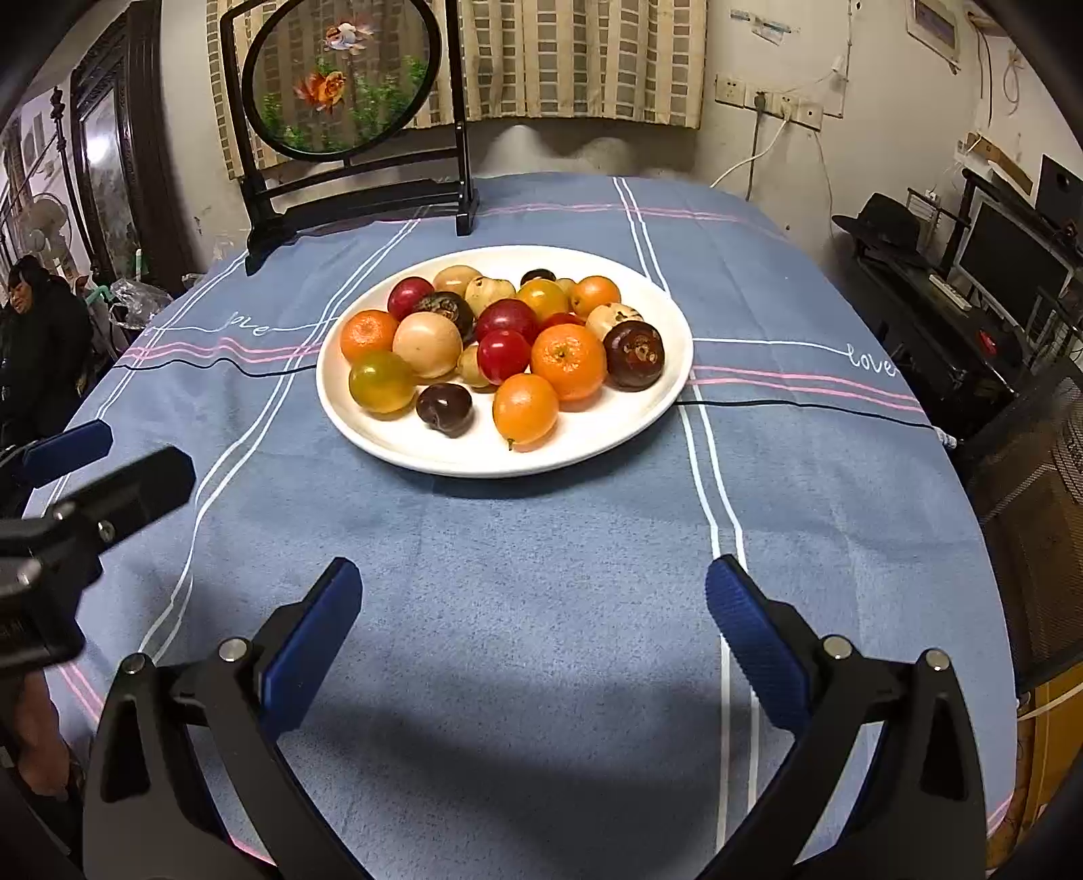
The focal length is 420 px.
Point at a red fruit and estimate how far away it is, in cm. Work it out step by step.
Position in the image: (501, 353)
Edges: (478, 366), (527, 341)
Size in pixels = sqrt((527 - 478)^2 + (366 - 341)^2) = 55 px
True size: about 3.2 cm
Distance = focal length * true size / size in pixels = 420 * 3.2 / 55 = 24.4 cm
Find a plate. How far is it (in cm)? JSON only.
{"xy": [404, 441], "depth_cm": 23.8}
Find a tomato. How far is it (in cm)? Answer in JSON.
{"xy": [381, 380], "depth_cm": 23.5}
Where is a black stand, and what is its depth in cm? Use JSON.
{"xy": [272, 230], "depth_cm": 50.2}
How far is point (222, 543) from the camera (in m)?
0.19
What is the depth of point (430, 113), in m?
0.75
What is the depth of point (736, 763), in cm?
12.0
